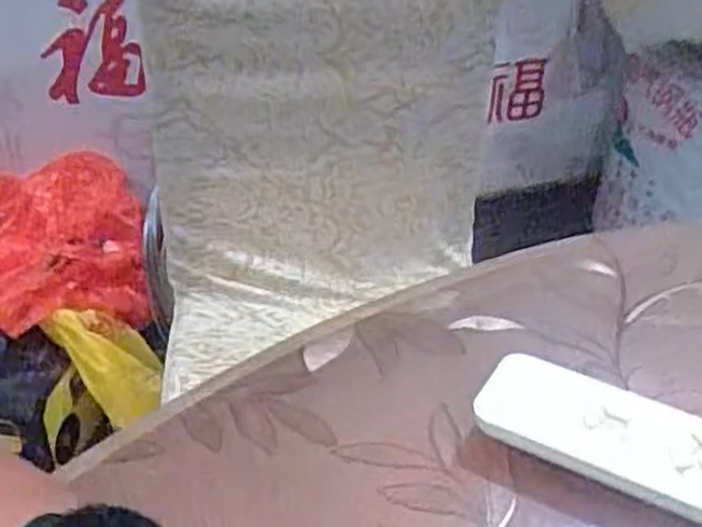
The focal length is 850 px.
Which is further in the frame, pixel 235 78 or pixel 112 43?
pixel 112 43

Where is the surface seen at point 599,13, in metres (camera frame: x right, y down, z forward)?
(0.407, -0.410, 1.408)

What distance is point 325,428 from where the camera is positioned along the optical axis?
37.6 cm

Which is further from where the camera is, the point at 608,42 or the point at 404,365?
the point at 608,42

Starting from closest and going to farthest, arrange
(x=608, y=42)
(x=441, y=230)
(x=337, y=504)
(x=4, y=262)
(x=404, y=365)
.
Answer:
1. (x=337, y=504)
2. (x=404, y=365)
3. (x=441, y=230)
4. (x=4, y=262)
5. (x=608, y=42)

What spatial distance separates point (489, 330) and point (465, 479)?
0.099 m

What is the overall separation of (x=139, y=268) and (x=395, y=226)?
0.475m

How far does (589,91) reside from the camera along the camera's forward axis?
58.68 inches

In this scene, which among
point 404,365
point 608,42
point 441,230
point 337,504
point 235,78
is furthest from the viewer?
point 608,42

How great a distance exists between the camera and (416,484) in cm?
35.5

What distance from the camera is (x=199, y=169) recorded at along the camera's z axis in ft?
3.210

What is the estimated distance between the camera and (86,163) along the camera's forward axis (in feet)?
4.519

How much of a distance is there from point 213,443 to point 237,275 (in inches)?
26.38

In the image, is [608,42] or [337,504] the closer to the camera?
[337,504]

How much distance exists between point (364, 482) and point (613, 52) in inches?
47.31

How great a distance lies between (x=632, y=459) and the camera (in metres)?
0.346

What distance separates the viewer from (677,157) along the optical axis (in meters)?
1.402

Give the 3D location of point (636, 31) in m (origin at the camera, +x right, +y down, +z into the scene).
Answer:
(0.431, -0.349, 1.297)

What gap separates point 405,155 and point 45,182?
0.675 m

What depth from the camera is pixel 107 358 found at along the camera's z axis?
115.9cm

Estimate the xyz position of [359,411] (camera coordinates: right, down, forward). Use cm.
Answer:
(0.3, 6.6, 38.5)

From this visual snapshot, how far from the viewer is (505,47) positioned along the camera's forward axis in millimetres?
1444

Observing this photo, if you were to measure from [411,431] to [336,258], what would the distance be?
2.213 feet
